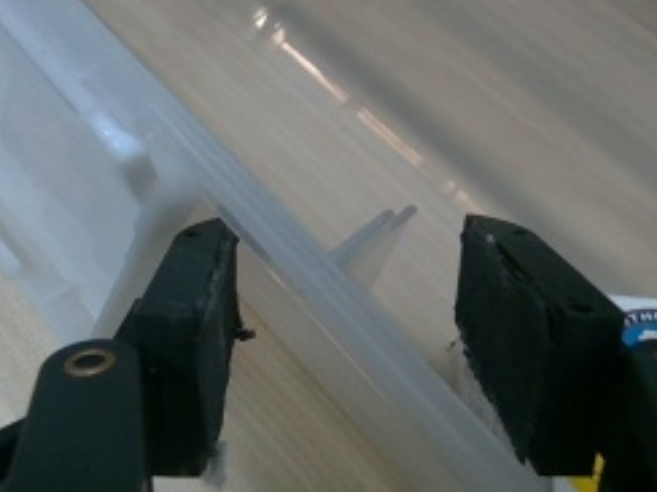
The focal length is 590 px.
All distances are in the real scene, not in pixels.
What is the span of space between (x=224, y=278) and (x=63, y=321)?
0.156 ft

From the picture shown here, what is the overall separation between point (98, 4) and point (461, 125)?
0.14 metres

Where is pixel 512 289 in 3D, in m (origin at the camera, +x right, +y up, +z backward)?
(0.026, -0.006, -0.084)

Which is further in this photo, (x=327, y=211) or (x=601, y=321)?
(x=327, y=211)

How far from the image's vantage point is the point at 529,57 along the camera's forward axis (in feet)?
0.69

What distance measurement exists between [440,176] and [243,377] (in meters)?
0.09

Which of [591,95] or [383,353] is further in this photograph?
[591,95]

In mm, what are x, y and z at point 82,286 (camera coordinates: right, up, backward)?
(-48, -8, -112)

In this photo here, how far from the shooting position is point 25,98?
0.352ft

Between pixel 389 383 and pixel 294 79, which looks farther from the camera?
pixel 294 79

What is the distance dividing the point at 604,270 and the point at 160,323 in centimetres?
15.8

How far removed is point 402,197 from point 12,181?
0.375 ft

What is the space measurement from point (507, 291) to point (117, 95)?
62 millimetres

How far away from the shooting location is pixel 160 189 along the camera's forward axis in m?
0.09

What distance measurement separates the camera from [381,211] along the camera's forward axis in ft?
0.61

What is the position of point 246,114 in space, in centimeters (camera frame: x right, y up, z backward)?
(-2.8, 4.5, -19.5)

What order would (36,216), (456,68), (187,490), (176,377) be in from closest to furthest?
(176,377), (36,216), (187,490), (456,68)

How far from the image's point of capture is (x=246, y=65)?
202 mm

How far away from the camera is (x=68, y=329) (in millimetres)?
112

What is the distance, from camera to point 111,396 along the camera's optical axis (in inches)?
2.40

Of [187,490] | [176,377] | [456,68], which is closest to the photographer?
[176,377]

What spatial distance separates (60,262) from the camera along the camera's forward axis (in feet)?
0.38

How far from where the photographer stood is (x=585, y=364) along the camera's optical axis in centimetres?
7.6
